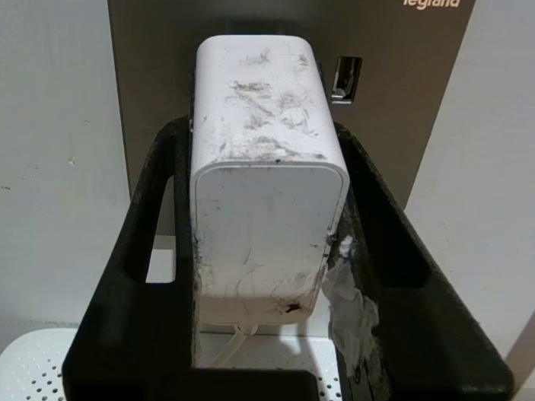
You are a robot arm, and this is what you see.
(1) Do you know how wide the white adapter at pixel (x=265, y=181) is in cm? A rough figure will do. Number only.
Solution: 3
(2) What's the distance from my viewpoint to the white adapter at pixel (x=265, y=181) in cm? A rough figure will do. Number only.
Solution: 9
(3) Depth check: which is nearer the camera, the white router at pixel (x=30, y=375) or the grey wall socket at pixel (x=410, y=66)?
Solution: grey wall socket
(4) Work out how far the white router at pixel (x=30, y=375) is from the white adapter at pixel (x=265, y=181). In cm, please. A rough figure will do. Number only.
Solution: 17
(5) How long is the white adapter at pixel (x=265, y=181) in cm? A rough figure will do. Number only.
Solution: 7
